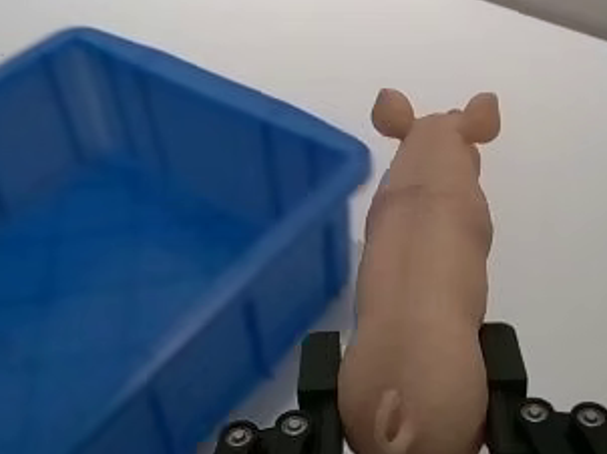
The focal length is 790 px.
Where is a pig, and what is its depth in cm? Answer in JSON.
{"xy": [415, 382], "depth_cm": 15.0}
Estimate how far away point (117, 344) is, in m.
0.325
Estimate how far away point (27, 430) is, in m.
0.297
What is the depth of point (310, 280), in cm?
31.4
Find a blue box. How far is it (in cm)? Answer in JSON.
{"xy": [25, 294], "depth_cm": 34.4}
